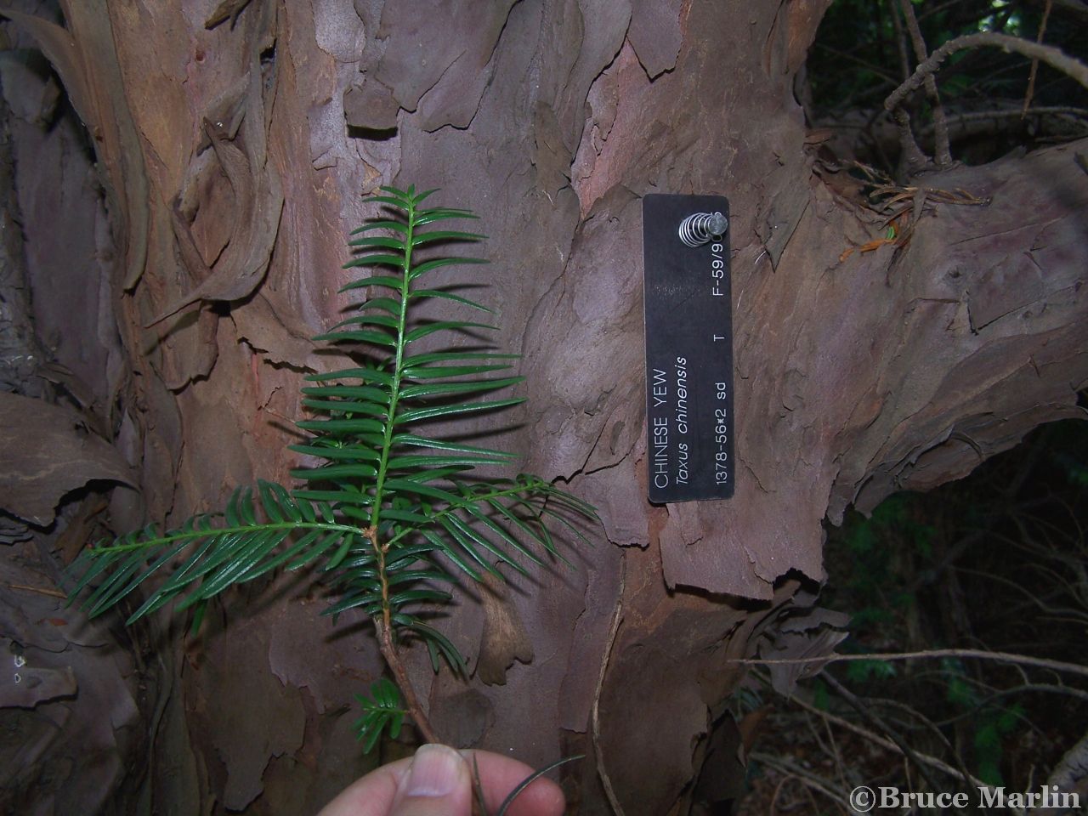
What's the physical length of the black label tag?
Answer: It comes to about 88 mm.
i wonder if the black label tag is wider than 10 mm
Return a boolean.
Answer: True
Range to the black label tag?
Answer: About 268 mm from the camera.
